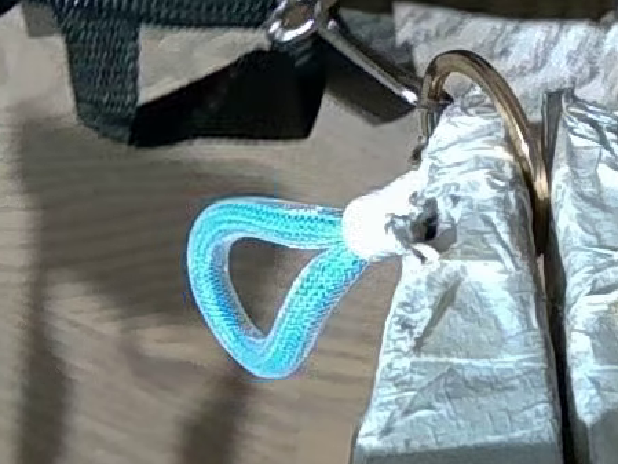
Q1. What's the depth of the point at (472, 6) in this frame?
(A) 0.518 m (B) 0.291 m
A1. B

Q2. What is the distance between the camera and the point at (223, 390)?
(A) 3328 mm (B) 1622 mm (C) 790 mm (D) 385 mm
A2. D

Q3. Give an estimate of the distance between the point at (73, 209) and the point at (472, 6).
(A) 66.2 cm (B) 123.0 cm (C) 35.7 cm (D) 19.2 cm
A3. D

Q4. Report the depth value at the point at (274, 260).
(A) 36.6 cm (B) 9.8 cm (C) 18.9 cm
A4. A

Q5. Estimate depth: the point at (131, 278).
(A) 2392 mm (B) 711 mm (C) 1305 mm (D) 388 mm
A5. D

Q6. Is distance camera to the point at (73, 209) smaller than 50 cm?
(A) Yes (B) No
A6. A

